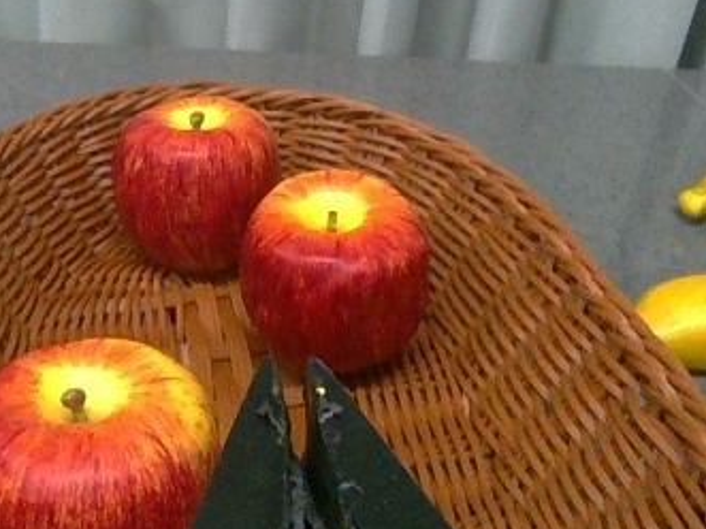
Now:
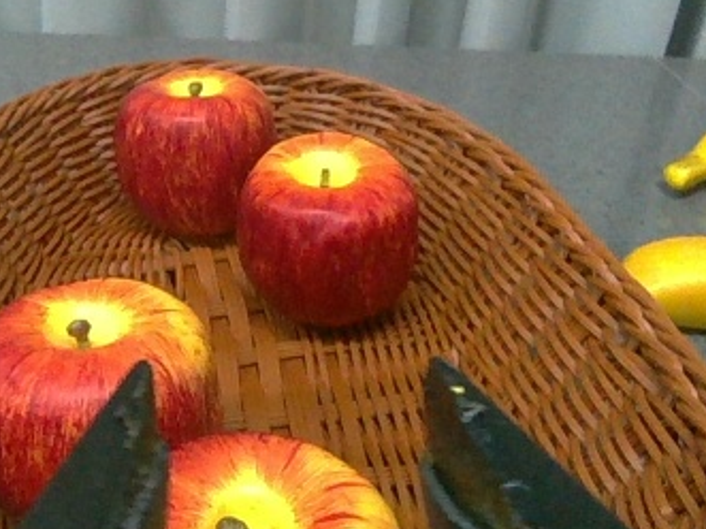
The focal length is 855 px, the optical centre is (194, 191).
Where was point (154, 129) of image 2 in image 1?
[154, 164]
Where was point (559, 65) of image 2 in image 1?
[569, 77]
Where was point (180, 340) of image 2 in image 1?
[180, 413]
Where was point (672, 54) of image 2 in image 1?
[685, 66]
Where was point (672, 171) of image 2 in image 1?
[688, 198]
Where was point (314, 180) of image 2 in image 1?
[321, 223]
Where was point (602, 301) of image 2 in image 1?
[622, 360]
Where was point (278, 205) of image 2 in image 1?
[283, 251]
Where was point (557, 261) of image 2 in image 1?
[574, 311]
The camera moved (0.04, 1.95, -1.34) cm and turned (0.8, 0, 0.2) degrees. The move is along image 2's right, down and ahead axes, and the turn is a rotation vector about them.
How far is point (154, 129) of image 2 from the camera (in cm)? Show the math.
Same point in image 1: (154, 164)
Lens distortion: small
Without the rotation = (154, 164) rotated by (-0.8, 0, -0.2) degrees = (154, 176)
Shift in y = 176 − 129 = 47 px
Pixels from centre = 176 − 191 = -15 px
Depth = (focal length × move down − pixels from centre × move ahead) ÷ shift = (855 × 1.95 − (-15) × (-1.34)) ÷ 47 = (1667.25 − 20.1) ÷ 47 = 1647.15 ÷ 47 = 35.0 cm
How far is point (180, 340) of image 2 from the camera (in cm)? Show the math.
Same point in image 1: (180, 413)
Lens distortion: small
Without the rotation = (180, 413) rotated by (-0.8, 0, -0.2) degrees = (181, 426)
Shift in y = 426 − 340 = 86 px
Pixels from centre = 426 − 191 = 235 px
Depth = (focal length × move down − pixels from centre × move ahead) ÷ shift = (855 × 1.95 − 235 × (-1.34)) ÷ 86 = (1667.25 − (-314.9)) ÷ 86 = 1982.15 ÷ 86 = 23.0 cm
